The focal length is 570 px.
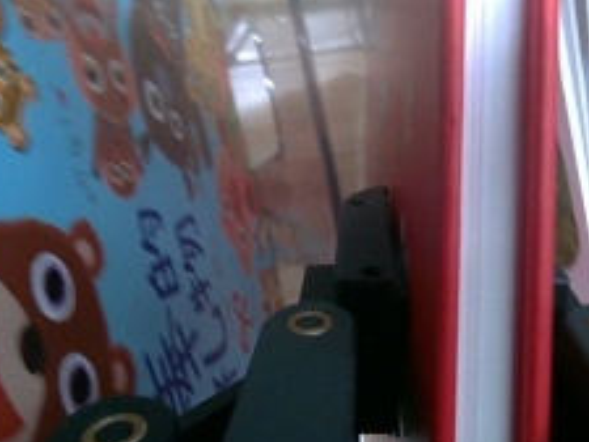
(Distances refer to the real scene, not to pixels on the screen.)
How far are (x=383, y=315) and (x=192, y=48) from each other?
0.573 ft

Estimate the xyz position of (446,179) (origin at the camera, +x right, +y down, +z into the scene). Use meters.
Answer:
(0.017, -0.005, 0.063)

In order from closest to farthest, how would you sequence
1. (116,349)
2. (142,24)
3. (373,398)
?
(373,398)
(116,349)
(142,24)

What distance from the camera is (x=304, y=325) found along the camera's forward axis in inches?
3.10

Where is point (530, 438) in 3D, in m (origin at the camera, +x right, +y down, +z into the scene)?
(0.026, 0.024, 0.060)

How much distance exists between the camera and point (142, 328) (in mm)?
134

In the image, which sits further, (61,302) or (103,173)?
(103,173)

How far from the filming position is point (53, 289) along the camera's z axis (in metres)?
0.103

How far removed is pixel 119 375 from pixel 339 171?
211 mm

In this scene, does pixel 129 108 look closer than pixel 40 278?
No

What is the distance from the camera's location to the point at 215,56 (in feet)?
0.884

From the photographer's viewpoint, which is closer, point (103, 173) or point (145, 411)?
point (145, 411)

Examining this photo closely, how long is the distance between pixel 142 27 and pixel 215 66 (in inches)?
3.54

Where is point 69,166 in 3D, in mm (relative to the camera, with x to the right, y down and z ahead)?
(-43, -11, 117)

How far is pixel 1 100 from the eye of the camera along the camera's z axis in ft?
0.331

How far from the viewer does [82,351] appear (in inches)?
4.25

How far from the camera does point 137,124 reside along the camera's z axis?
0.514 ft

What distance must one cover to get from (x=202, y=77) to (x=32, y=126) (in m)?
0.133

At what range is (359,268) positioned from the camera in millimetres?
87

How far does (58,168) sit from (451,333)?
8.3cm

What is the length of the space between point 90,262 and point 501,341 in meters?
0.084

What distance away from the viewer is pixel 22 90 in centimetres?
10.7

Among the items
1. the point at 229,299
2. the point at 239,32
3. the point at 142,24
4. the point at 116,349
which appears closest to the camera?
the point at 116,349
